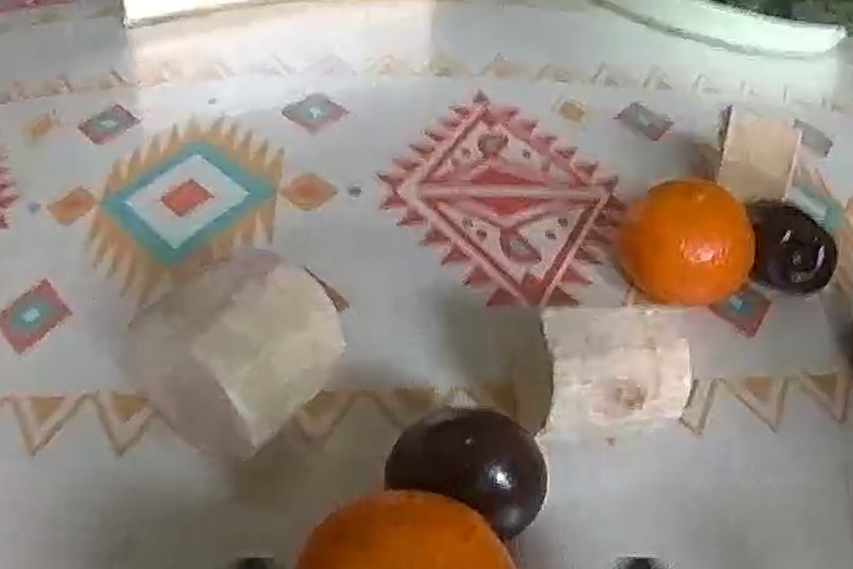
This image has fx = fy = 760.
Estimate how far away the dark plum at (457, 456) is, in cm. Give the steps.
Actual size ≈ 2.8 cm
Opposite edges: (402, 431), (545, 496)
Size in pixels = sqrt((545 - 402)^2 + (496 - 431)^2) = 157 px
Distance from the camera = focal length * actual size / size in pixels = 760 * 2.8 / 157 = 13.6 cm
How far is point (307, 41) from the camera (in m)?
0.27
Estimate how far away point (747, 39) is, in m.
0.29
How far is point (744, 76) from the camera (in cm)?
28.8
